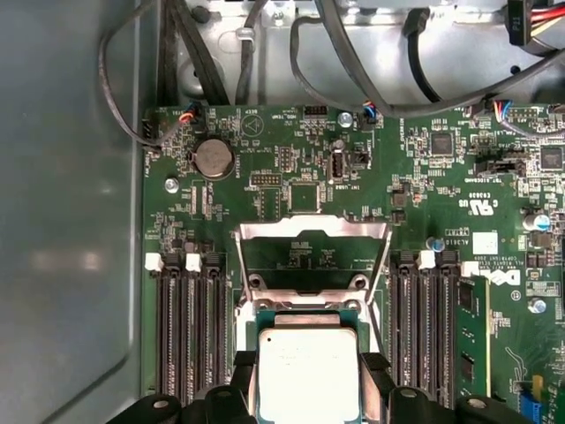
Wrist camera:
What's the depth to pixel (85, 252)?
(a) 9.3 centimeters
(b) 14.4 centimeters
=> (b)
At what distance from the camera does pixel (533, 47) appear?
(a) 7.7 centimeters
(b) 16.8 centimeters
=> (b)
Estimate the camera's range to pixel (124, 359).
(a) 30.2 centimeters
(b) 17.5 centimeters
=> (b)
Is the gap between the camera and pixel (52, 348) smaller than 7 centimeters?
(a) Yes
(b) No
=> (b)
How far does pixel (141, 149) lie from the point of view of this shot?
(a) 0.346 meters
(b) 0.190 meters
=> (b)
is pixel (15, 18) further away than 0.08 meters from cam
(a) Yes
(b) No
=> (a)
